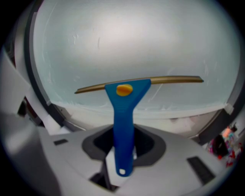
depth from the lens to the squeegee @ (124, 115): 79 mm
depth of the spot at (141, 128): 78 mm
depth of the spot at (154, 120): 527 mm
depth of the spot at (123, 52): 94 mm
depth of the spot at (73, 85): 164 mm
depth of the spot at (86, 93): 173 mm
